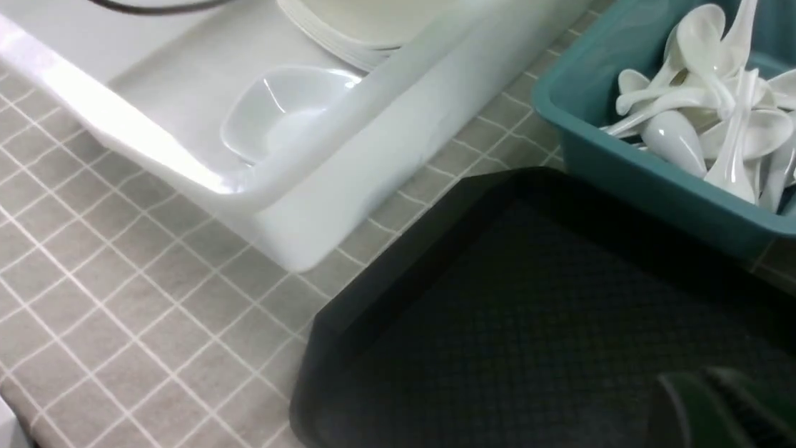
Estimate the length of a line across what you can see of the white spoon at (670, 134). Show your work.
Physical size ≈ 5.1 cm
Edges: (648, 121), (702, 154)
Size in the image = √((702 - 648)² + (154 - 121)²) = 63 px
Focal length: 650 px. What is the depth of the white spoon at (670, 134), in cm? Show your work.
Depth = focal length × physical size / size in the image = 650 × 5.1 / 63 = 52.6 cm
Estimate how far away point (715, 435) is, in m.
0.090
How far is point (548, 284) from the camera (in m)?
0.505
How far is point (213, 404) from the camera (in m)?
0.462
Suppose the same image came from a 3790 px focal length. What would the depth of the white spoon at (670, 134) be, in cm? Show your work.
Depth = focal length × physical size / size in the image = 3790 × 5.1 / 63 = 306.8 cm
